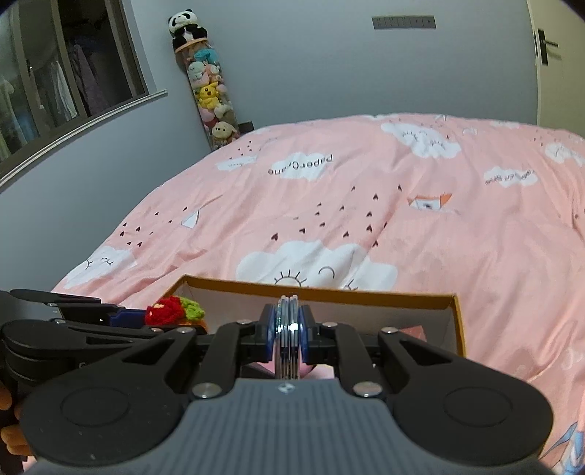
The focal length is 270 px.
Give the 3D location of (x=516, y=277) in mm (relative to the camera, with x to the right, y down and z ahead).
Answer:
(258, 35, 228)

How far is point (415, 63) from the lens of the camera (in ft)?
4.504

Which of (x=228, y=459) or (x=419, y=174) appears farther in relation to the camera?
(x=419, y=174)

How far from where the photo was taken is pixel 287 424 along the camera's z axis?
0.151 feet

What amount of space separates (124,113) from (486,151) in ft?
6.070

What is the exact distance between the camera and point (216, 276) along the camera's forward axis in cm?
40.3

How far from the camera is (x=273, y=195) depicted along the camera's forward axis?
0.606 metres

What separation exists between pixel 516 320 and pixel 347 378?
273 mm

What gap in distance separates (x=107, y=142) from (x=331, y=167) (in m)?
1.390

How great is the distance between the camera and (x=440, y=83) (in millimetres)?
1379

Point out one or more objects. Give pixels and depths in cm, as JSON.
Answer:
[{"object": "flat round disc", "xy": [289, 329], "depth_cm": 11.3}]

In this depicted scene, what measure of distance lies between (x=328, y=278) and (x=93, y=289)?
1.315 ft

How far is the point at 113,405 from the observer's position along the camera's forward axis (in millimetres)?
44

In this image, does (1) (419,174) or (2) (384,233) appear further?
(1) (419,174)

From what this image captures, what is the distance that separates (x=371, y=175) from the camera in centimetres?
54.9

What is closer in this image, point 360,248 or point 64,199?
point 360,248

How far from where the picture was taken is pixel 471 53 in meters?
1.150

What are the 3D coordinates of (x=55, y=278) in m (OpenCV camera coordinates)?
(-1.180, 0.167, 1.015)
